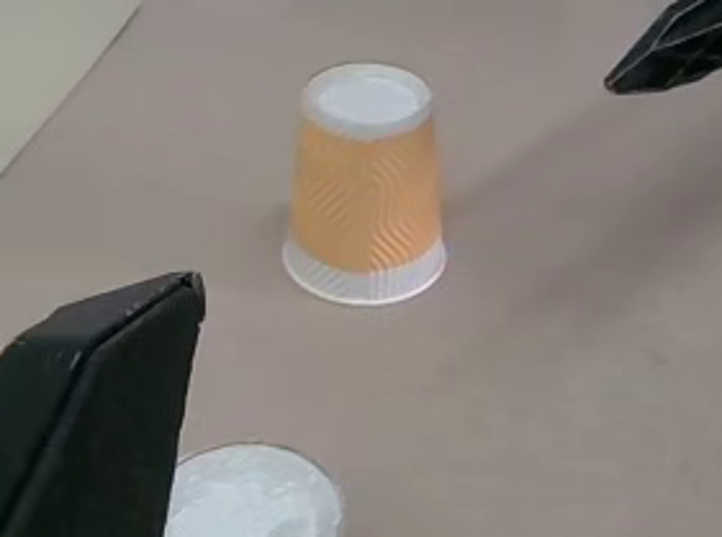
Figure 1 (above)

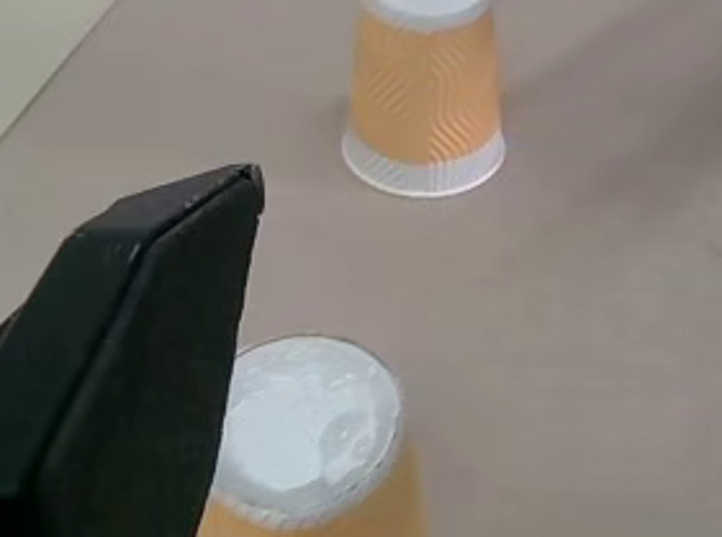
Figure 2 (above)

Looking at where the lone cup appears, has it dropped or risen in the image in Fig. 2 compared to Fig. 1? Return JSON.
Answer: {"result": "risen"}
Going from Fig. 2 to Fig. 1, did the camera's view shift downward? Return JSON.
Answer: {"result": "no"}
